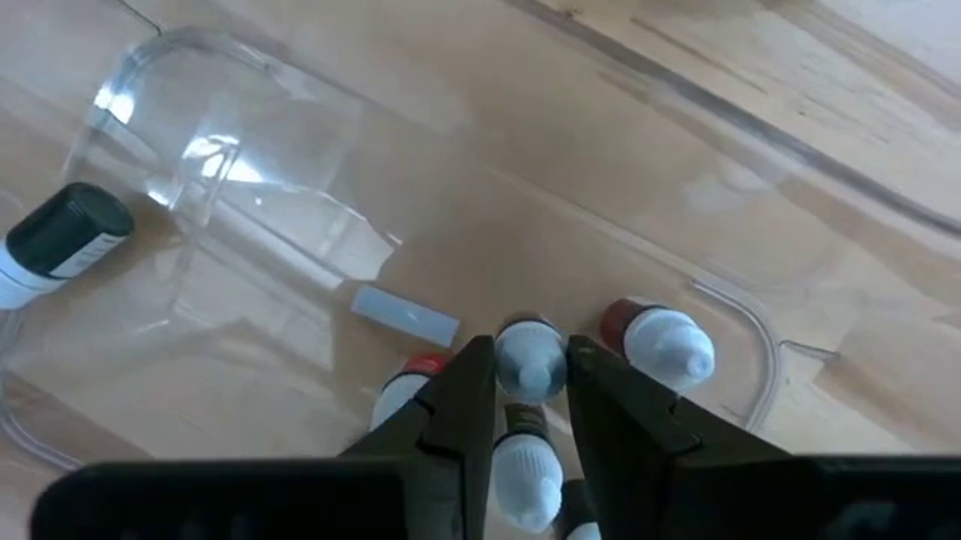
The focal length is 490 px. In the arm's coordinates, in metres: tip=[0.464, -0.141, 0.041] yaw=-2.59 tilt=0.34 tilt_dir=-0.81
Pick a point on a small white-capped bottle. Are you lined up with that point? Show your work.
Small white-capped bottle: at (526, 464)
Where the gripper would land: (535, 354)
Offset right in the image ~ -0.002 m
Offset up in the image ~ -0.027 m
Image right, in the arm's axes = (cos(yaw), sin(yaw)) = (cos(-2.59), sin(-2.59)) = (-0.852, -0.524)
Image up, in the arm's axes = (-sin(yaw), cos(yaw)) = (0.524, -0.852)
Move = offset right * image right + offset up * image up = -0.002 * (-0.852, -0.524) + (-0.027) * (0.524, -0.852) = (-0.012, 0.024) m
New position = tip + move = (0.464, -0.141) + (-0.012, 0.024) = (0.452, -0.117) m
Distance to move = sqrt((-0.012)**2 + 0.024**2) = 0.027 m
Lined up (within 0.02 m)? 0.027 >= 0.02, so no
